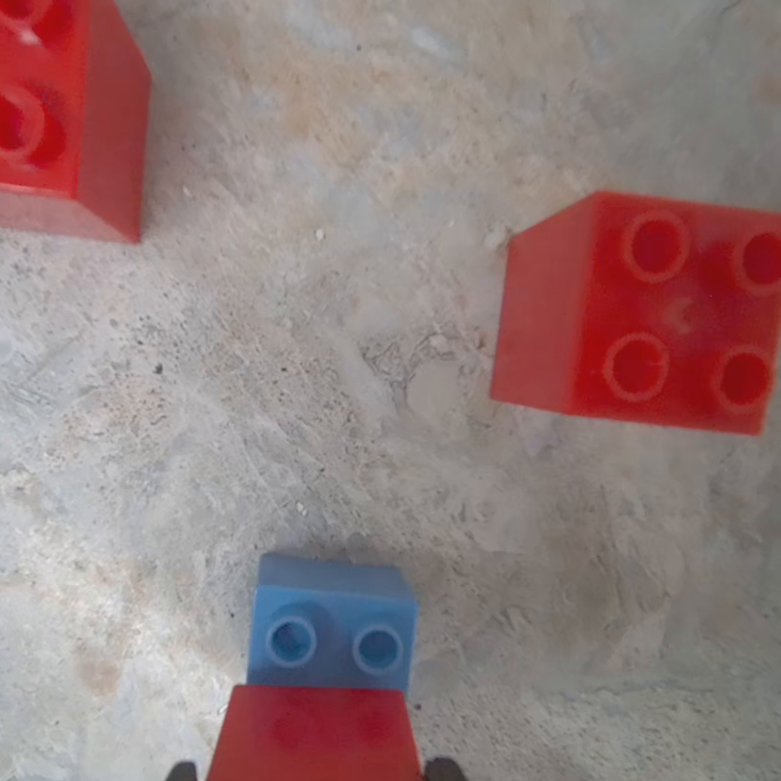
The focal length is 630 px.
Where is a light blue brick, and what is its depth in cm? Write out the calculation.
Position in the image: (335, 613)
Opposite edges: (253, 617), (414, 635)
Apparent span = sqrt((414 - 253)^2 + (635 - 617)^2) = 162 px
Actual span: about 3.0 cm
Distance from the camera = focal length * actual span / apparent span = 630 * 3.0 / 162 = 11.7 cm
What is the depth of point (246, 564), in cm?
13.6
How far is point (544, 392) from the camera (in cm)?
10.4
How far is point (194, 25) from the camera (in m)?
0.12
